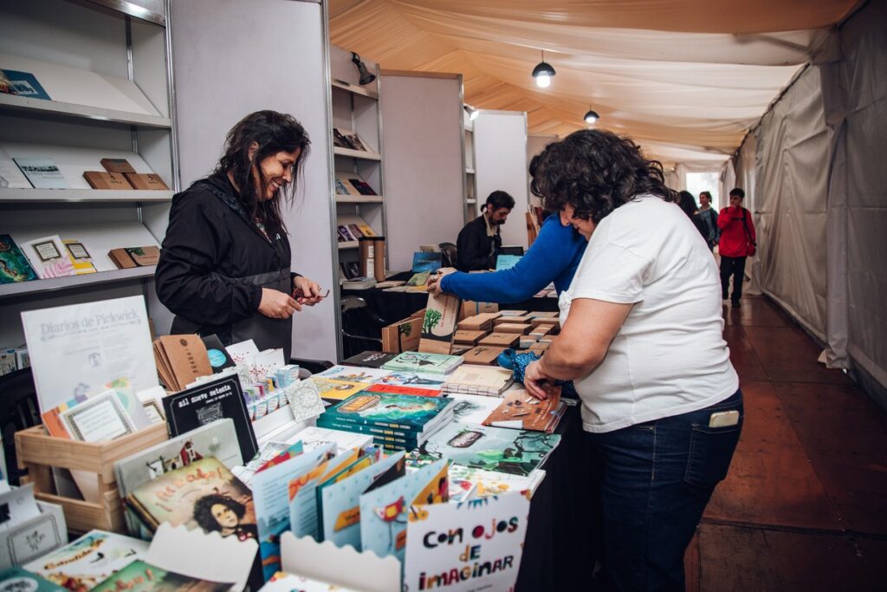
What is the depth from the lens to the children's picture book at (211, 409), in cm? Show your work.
Edges: (220, 378), (244, 463)
Real size across the view ≈ 18.8 cm
Size in the image = √((244 − 220)² + (463 − 378)²) = 88 px
Focal length ≈ 590 px
Depth = focal length × real size / size in the image = 590 × 18.8 / 88 = 126.0 cm
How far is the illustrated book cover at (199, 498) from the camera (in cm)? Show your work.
Edges: (126, 497), (253, 506)
Real size across the view ≈ 22.1 cm
Size in the image = √((253 − 126)² + (506 − 497)²) = 127 px
Depth = focal length × real size / size in the image = 590 × 22.1 / 127 = 102.7 cm
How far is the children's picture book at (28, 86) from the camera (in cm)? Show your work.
Edges: (0, 69), (50, 100)
Real size across the view ≈ 25.6 cm
Size in the image = √((50 − 0)² + (100 − 69)²) = 59 px
Depth = focal length × real size / size in the image = 590 × 25.6 / 59 = 256.0 cm
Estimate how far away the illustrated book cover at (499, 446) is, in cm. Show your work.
Edges: (425, 442), (549, 456)
Real size across the view ≈ 30.8 cm
Size in the image = √((549 − 425)² + (456 − 442)²) = 125 px
Depth = focal length × real size / size in the image = 590 × 30.8 / 125 = 145.4 cm
